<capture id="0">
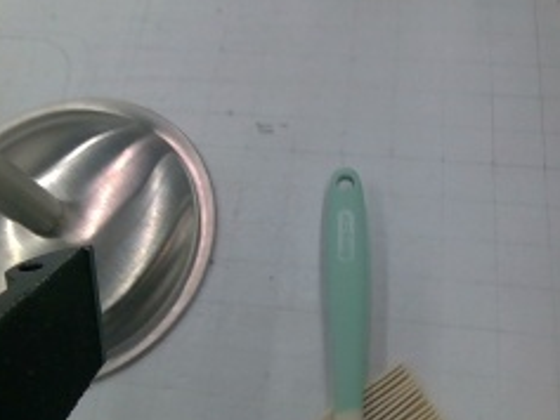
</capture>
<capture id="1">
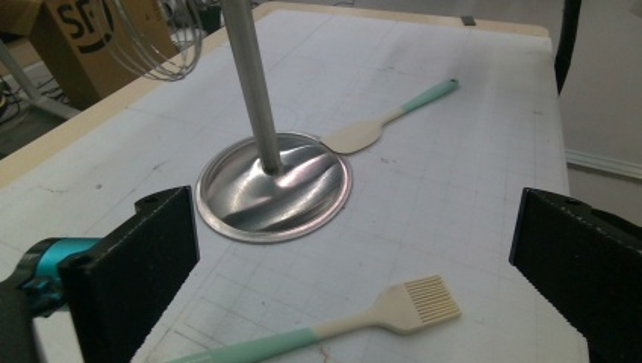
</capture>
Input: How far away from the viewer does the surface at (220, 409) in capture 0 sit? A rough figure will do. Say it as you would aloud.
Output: Eight inches
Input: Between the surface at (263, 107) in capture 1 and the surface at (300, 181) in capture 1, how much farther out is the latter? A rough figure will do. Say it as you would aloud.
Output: Two inches
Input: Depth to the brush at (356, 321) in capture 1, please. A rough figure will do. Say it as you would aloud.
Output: Eight inches
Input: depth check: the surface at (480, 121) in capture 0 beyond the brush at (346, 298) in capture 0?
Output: Yes
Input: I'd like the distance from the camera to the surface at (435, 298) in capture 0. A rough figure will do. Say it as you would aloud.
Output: Nine inches
